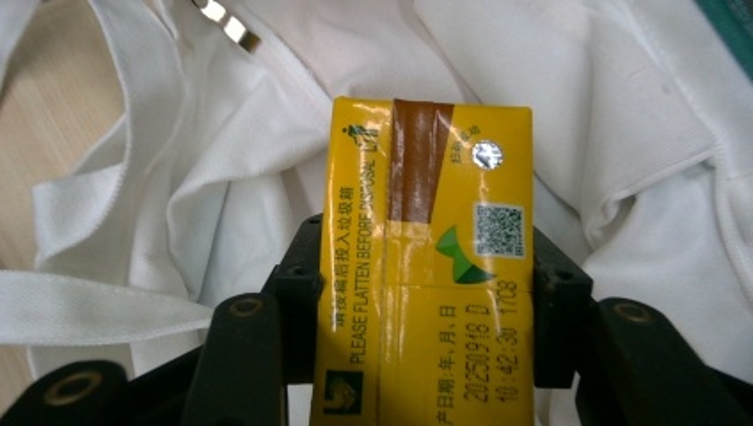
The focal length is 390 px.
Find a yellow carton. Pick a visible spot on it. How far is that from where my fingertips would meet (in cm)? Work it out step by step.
Where the fingertips would meet: at (406, 235), depth ≈ 11.2 cm
Yellow carton: at (425, 339), depth ≈ 7.1 cm
Forward = object depth - fingertip depth = 7.1 - 11.2 = -4.1 cm
Right of the fingertips ≈ 0.0 cm
Down from the fingertips ≈ 1.7 cm
Total distance = √(forward² + right² + down²) = √((-4.1)² + 0.0² + 1.7²) = 4.4 cm
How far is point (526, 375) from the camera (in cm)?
7.0
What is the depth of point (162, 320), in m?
0.135
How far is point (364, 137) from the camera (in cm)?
7.7
